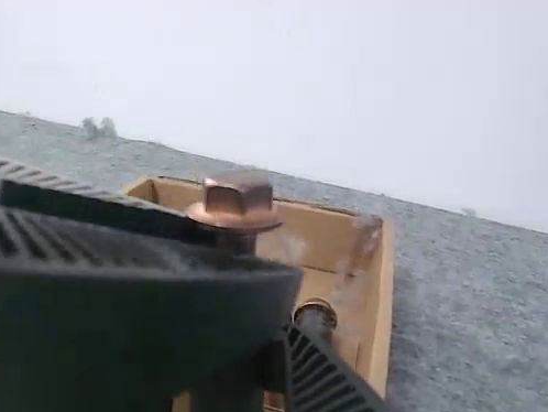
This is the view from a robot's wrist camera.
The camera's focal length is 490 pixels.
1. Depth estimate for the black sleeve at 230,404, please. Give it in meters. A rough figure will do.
0.12
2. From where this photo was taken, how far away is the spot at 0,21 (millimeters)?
544
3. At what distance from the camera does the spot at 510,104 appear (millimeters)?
432
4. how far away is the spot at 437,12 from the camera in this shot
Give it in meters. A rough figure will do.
0.41
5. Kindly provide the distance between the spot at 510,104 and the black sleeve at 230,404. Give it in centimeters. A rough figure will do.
40
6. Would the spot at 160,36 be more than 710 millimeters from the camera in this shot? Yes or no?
no
